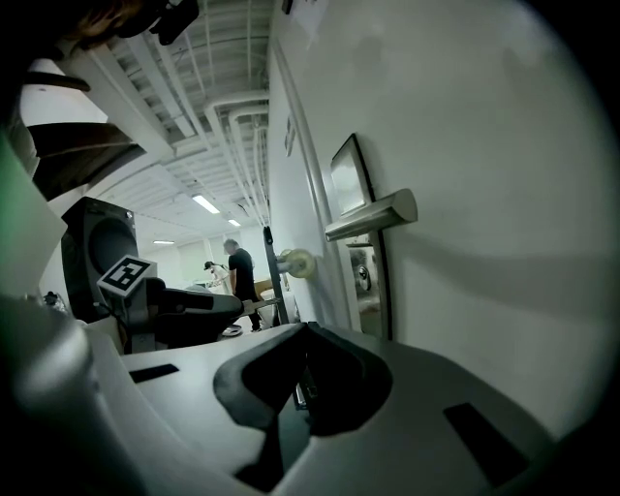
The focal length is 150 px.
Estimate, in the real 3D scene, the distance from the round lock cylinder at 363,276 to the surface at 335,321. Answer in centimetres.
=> 35.1
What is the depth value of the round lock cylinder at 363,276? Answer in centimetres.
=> 20.9
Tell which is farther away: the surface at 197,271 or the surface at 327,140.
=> surface at 197,271
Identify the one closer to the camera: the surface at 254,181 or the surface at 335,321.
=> surface at 335,321
